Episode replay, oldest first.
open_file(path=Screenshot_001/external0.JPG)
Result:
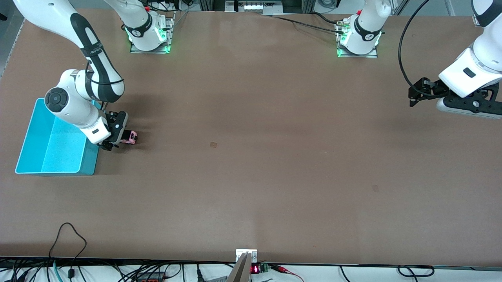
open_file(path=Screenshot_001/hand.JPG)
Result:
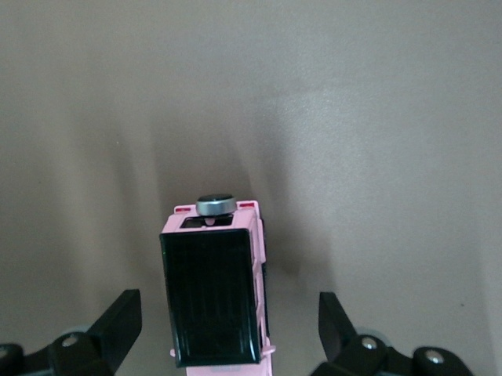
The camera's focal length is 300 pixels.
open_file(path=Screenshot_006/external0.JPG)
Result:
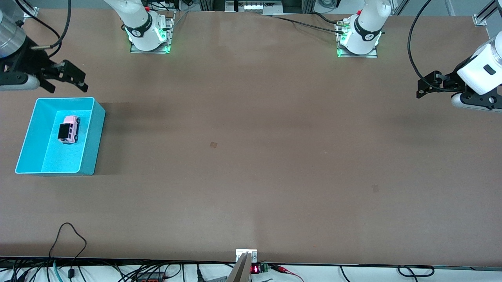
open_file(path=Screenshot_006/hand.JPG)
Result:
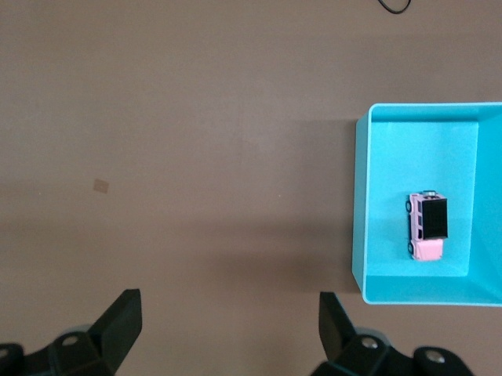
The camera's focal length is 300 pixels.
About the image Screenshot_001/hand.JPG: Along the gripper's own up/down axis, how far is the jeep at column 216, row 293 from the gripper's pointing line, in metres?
up: 0.015
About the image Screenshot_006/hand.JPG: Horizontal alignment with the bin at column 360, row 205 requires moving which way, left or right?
right
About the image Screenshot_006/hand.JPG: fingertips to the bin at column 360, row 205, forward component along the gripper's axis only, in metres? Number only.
0.357
